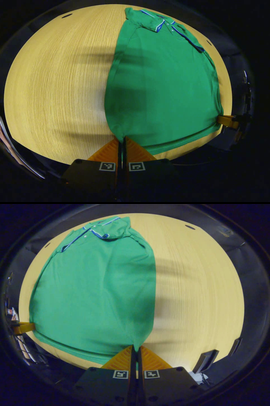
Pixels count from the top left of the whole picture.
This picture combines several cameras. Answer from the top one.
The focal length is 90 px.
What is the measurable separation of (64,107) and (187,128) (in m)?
0.282

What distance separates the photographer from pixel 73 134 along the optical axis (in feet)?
0.414

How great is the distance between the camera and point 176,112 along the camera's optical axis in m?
0.180

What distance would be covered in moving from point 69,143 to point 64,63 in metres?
0.176

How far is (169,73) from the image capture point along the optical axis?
0.170m

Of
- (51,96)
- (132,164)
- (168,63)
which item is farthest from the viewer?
(168,63)

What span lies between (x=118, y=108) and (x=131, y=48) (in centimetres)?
13.0

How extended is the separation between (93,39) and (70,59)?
66 mm

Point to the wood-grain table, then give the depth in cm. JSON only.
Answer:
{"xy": [57, 84], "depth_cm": 11.6}

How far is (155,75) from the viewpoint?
16.0cm

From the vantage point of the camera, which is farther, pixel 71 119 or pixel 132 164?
pixel 71 119

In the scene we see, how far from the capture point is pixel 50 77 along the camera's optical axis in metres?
0.110

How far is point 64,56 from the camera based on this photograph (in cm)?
11.3

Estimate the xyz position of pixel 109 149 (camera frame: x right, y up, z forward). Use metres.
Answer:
(-0.031, -0.071, 0.096)

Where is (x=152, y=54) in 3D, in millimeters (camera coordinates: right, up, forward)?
(40, 107, 158)

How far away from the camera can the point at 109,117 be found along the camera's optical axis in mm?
142

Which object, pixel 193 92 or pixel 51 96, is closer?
pixel 51 96

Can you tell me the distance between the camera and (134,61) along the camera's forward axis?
0.490 ft
